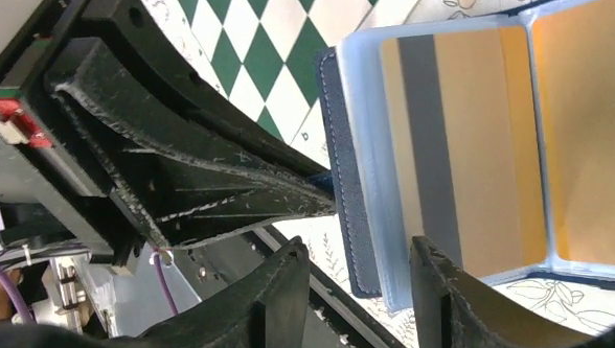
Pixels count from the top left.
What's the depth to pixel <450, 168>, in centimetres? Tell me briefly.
Its depth is about 15.7 centimetres.

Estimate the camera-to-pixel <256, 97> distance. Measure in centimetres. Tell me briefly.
32.0 centimetres from the camera.

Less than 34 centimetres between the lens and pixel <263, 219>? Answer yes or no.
Yes.

